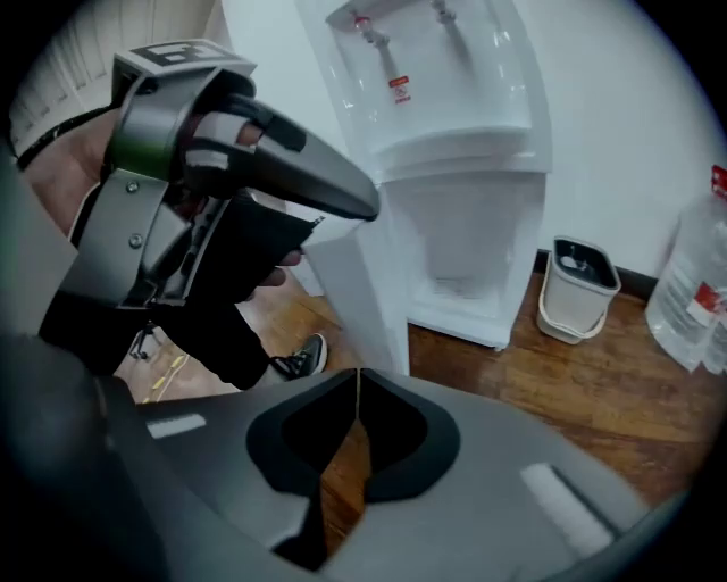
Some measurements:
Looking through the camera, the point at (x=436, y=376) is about 34.7 centimetres away.
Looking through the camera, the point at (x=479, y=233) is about 22.4 centimetres away.
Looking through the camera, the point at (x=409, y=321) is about 46.0 centimetres away.
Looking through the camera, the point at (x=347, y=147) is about 43.5 centimetres away.
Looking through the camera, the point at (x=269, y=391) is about 6.9 centimetres away.
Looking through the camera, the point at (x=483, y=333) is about 32.9 centimetres away.
